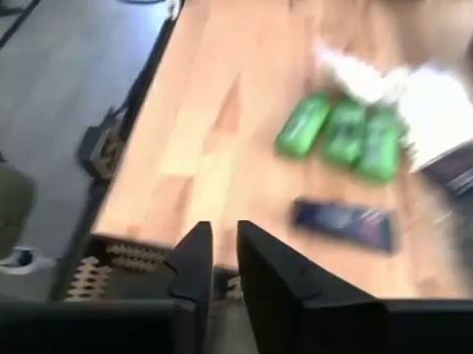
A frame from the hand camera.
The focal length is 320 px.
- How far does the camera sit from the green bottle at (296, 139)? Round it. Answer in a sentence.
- The green bottle at (296, 139) sits 0.36 m from the camera.
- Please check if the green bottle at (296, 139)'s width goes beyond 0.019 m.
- Yes
